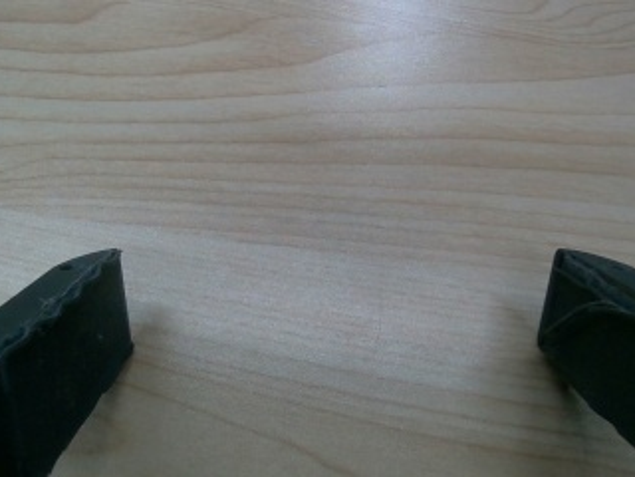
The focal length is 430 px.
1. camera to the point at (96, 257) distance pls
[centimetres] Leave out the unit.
7.2
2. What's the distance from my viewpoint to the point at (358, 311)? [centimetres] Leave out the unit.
10.2
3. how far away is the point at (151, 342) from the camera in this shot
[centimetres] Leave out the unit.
9.6
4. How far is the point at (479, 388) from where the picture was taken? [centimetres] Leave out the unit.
9.5
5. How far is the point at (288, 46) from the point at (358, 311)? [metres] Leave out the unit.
0.090
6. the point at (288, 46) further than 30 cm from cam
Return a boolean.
false
